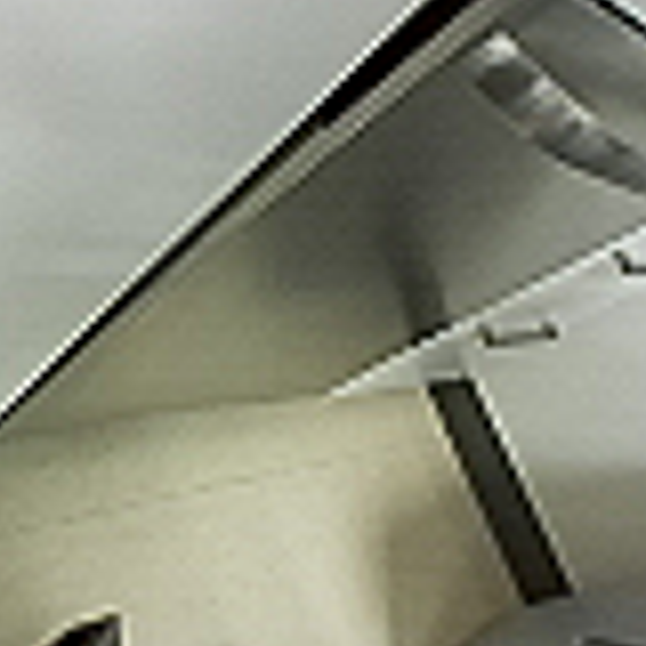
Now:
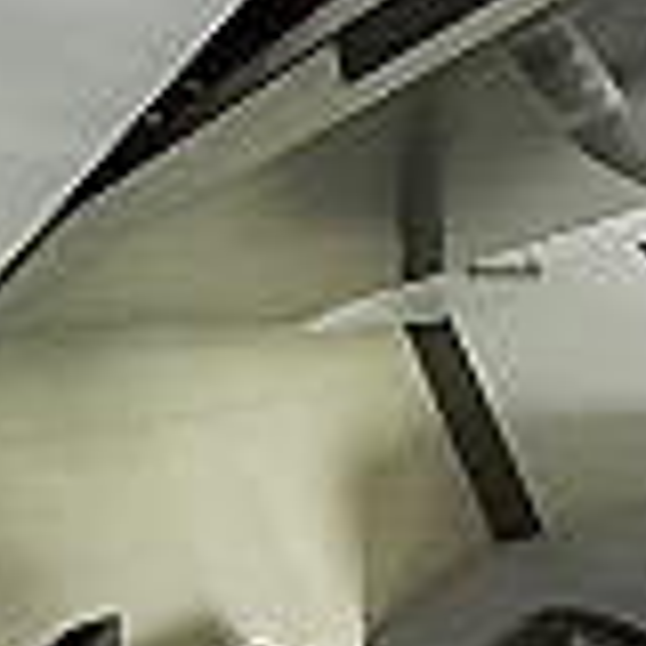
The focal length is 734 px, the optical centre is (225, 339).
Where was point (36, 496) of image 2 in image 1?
[70, 573]
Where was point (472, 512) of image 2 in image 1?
[496, 567]
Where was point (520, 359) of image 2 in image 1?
[541, 418]
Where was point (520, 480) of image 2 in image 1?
[544, 535]
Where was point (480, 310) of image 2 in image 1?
[500, 373]
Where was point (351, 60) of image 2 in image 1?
moved
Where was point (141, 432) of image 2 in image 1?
[169, 504]
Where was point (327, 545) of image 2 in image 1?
[354, 611]
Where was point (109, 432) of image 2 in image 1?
[138, 506]
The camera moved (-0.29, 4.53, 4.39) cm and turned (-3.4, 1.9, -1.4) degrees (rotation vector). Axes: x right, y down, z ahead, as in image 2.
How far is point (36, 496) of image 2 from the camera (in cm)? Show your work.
Match in image 1: (70, 573)
Lens distortion: small
Without the rotation = (70, 573) rotated by (3.4, -1.9, 1.4) degrees = (42, 523)
Parallax in y = 523 − 496 = 27 px
Pixels from centre = 523 − 339 = 184 px
Depth = (focal length × move down − pixels from centre × move ahead) / parallax = (734 × 4.53 − 184 × 4.39) / 27 = (3325.02 − 807.76) / 27 = 2517.26 / 27 = 93.2 cm
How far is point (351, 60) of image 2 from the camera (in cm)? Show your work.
Match in image 1: it moved, so can't triangulate
Estimated depth ≈ 37.0 cm
